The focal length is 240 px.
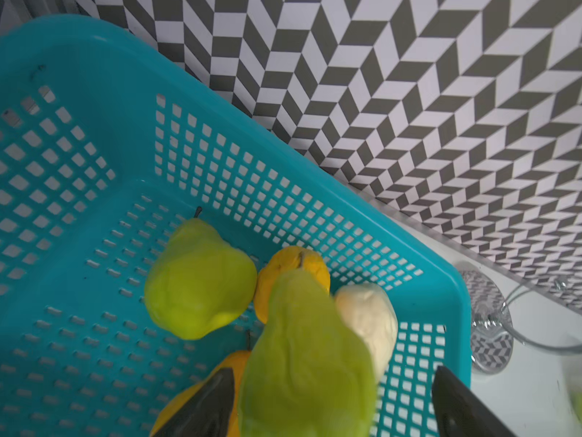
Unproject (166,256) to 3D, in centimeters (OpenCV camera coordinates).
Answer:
(-9.1, 2.7, 18.9)

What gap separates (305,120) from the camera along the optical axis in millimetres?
279

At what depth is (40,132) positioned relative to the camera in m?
0.176

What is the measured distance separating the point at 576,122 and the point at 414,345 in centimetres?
24.6

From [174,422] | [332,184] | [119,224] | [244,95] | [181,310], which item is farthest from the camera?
[244,95]

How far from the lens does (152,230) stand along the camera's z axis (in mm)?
242

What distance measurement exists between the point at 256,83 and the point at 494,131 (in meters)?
0.244

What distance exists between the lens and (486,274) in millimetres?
430

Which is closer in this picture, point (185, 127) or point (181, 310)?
point (181, 310)

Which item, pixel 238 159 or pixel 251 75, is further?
pixel 251 75

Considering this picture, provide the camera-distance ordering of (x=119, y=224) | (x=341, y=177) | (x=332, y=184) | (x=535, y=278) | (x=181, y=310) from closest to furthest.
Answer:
(x=181, y=310), (x=332, y=184), (x=119, y=224), (x=341, y=177), (x=535, y=278)

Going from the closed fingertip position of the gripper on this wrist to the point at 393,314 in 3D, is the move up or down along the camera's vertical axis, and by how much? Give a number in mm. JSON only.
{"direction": "down", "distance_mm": 34}

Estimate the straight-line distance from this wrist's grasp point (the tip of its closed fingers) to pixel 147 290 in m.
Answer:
0.139

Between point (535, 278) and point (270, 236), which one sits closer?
point (270, 236)

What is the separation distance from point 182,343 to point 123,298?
60 millimetres

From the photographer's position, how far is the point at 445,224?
1.218ft

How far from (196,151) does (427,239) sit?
37.0 cm

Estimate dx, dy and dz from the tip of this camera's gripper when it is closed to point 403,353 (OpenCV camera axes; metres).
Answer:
(0.107, 0.074, 0.143)

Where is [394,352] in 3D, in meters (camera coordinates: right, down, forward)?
(0.109, 0.132, 0.243)

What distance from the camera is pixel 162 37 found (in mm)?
245

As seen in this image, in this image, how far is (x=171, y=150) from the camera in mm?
219

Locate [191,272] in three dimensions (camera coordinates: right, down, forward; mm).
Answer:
(-68, 36, 177)

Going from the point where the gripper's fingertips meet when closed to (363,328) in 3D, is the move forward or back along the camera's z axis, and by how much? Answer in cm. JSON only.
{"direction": "forward", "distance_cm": 11.9}

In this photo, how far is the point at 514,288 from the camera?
453mm

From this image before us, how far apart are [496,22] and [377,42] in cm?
8.2

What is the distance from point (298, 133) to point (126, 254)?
0.690ft

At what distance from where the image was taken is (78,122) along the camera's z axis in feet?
0.634
